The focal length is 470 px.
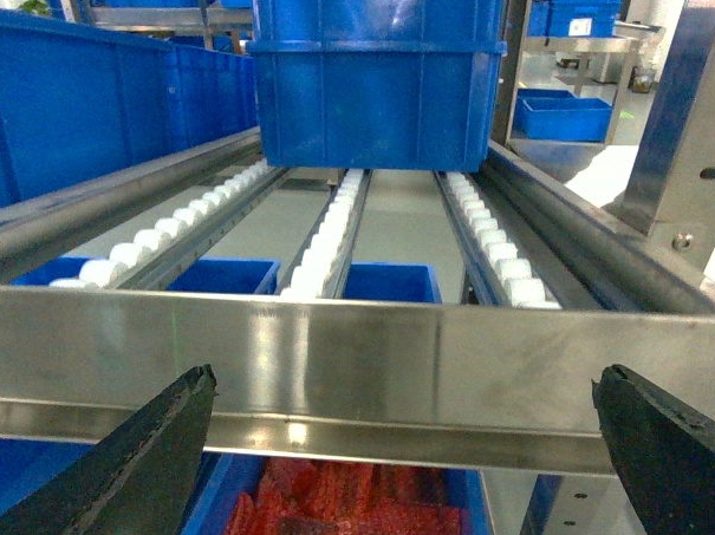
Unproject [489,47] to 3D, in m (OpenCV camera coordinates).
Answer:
(0.169, -0.281, 0.607)

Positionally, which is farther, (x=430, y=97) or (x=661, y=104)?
(x=430, y=97)

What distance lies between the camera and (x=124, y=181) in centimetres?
49.6

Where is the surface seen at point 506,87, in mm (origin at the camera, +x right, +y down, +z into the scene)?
(278, -336, 889)

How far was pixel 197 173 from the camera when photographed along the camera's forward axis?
0.67 metres

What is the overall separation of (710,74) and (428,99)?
40.4cm

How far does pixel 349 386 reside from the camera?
24.2 centimetres

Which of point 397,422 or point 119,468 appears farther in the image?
point 397,422

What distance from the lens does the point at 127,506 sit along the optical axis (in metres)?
0.07

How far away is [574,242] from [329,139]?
1.284ft

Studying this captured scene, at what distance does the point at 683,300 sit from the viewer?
0.25m

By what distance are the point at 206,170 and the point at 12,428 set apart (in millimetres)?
487

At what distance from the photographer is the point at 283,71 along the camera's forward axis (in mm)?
647

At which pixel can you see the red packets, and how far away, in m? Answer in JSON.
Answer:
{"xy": [338, 510], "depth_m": 0.657}

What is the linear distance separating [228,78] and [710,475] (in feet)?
3.14

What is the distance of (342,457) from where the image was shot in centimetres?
26.0

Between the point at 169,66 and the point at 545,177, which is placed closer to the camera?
the point at 545,177

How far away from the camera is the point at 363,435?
26.1 cm
